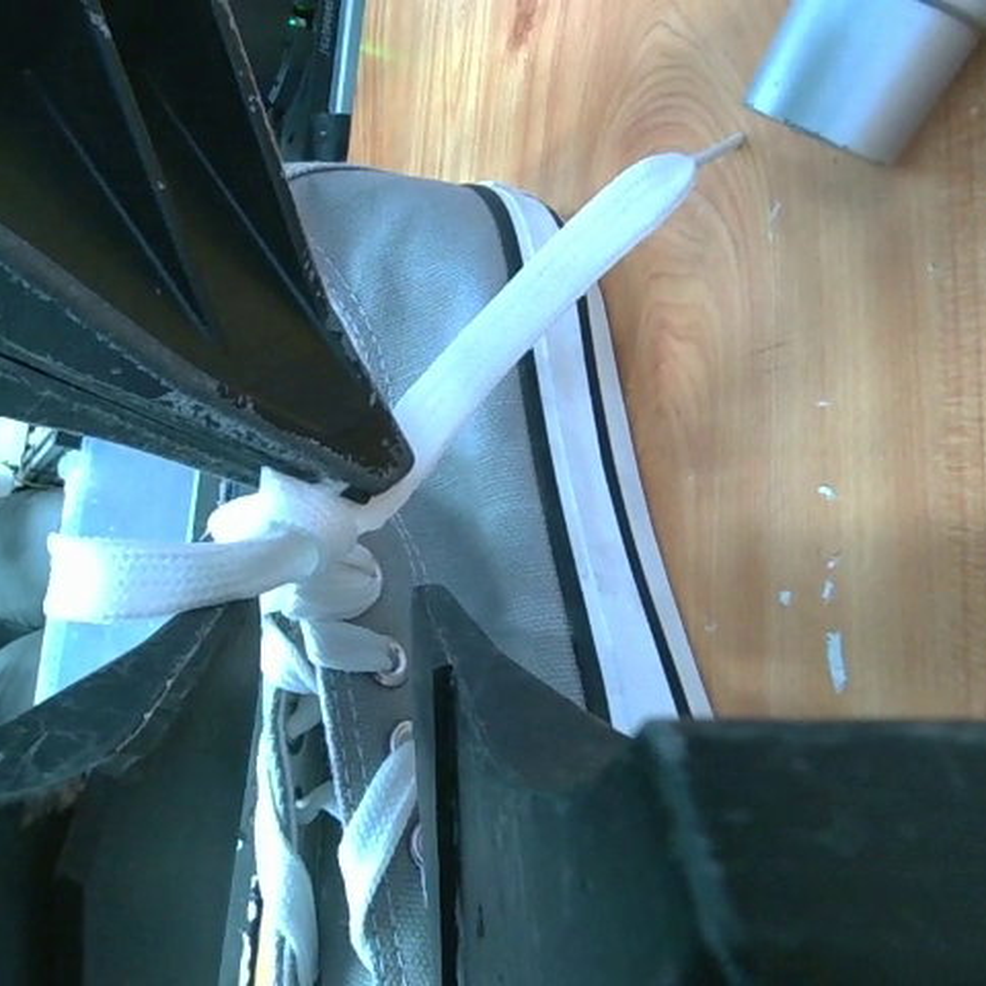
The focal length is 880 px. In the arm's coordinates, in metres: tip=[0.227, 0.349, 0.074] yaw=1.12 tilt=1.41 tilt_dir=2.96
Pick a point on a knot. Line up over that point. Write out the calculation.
Knot: at (296, 535)
Going straight down, the gripper lands at: (331, 594)
Error right in the picture: about 0.013 m (as if seen from straight overhead; perspective puts the point's pixel left of the landing spot)
Error up in the picture: about 0.004 m
Picture right, in the arm's axes = (cos(yaw), sin(yaw)) = (cos(1.12), sin(1.12)) = (0.436, 0.900)
Picture up, in the arm's axes = (-sin(yaw), cos(yaw)) = (-0.900, 0.436)
Move = error right * picture right + error up * picture up = 0.013 * (0.436, 0.900) + 0.004 * (-0.900, 0.436) = (0.002, 0.013) m
Target = tip + move = (0.227, 0.349) + (0.002, 0.013) = (0.229, 0.362) m
Length of the move = sqrt(0.002^2 + 0.013^2) = 0.013 m
Already lined up (within 0.02 m)? 0.013 < 0.02, so yes
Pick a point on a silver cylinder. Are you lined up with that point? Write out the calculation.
Silver cylinder: at (861, 62)
Going straight down, the gripper lands at: (331, 594)
Error right in the picture: about 0.084 m
Error up in the picture: about 0.064 m
Picture right, in the arm's axes = (cos(yaw), sin(yaw)) = (cos(1.12), sin(1.12)) = (0.436, 0.900)
Picture up, in the arm's axes = (-sin(yaw), cos(yaw)) = (-0.900, 0.436)
Move = error right * picture right + error up * picture up = 0.084 * (0.436, 0.900) + 0.064 * (-0.900, 0.436) = (-0.021, 0.104) m
Target = tip + move = (0.227, 0.349) + (-0.021, 0.104) = (0.206, 0.453) m
Length of the move = sqrt((-0.021)^2 + 0.104^2) = 0.106 m
Lined up (within 0.02 m)? 0.106 >= 0.02, so no
